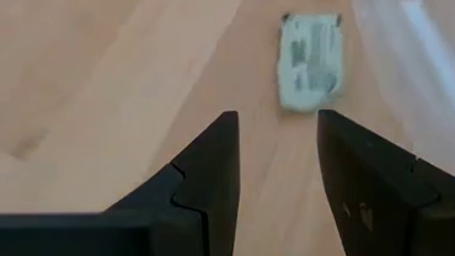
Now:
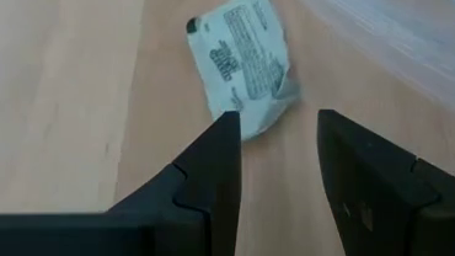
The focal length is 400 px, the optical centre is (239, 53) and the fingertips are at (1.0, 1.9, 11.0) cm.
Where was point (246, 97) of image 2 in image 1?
[306, 85]
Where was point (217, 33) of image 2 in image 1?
[302, 32]
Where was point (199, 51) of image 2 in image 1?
[286, 36]
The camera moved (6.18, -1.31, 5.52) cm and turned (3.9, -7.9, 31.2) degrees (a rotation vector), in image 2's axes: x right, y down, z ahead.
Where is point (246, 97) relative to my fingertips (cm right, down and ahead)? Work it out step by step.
Match in image 1: (306, 85)
Lens distortion: small
Corrected for the turn = (306, 85) rotated by (-3.9, 7.9, -31.2) degrees = (377, 57)
Disparity in x = 377 - 246 = 131 px
Pixels from centre = 377 - 239 = 138 px
Depth = (focal length * move right - pixels from centre * move ahead) / disparity = (400 * 6.18 - 138 * 5.52) / 131 = (2472 - 761.76) / 131 = 1710.24 / 131 = 13.1 cm
Right of the camera = (x - centre x) * depth / focal length = (246 - 239) * 13.1 / 400 = 0.2 cm
Down from the camera = (y - centre y) * depth / focal length = (97 - 53) * 13.1 / 400 = 1.4 cm
From the fingertips = (right, down, depth) - fingertips = (0.2, 1.4, 13.1) - (1.0, 1.9, 11.0) = (-0.8, -0.5, 2.1) cm
If I closed now, would that point be between the fingertips? no
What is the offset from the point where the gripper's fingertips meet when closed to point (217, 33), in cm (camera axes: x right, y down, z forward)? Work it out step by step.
Match in image 1: (302, 32)
Lens distortion: small
Corrected for the turn = (302, 32) rotated by (-3.9, 7.9, -31.2) degrees = (344, 12)
Disparity in x = 344 - 217 = 127 px
Pixels from centre = 344 - 239 = 105 px
Depth = (focal length * move right - pixels from centre * move ahead) / disparity = (400 * 6.18 - 105 * 5.52) / 127 = (2472 - 579.6) / 127 = 1892.4 / 127 = 14.9 cm
Right of the camera = (x - centre x) * depth / focal length = (217 - 239) * 14.9 / 400 = -0.8 cm
Down from the camera = (y - centre y) * depth / focal length = (33 - 53) * 14.9 / 400 = -0.7 cm
From the fingertips = (right, down, depth) - fingertips = (-0.8, -0.7, 14.9) - (1.0, 1.9, 11.0) = (-1.8, -2.6, 3.9) cm
If I closed now, would that point be between the fingertips? no
